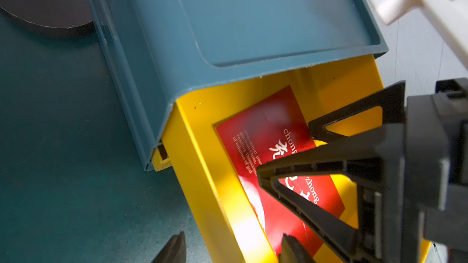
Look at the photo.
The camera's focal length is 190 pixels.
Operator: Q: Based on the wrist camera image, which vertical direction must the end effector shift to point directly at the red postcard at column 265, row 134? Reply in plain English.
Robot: Up, in the camera frame.
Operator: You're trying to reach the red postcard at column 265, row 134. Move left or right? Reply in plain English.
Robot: My answer: right.
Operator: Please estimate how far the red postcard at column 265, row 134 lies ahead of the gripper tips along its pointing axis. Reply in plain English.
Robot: Approximately 9.7 centimetres.
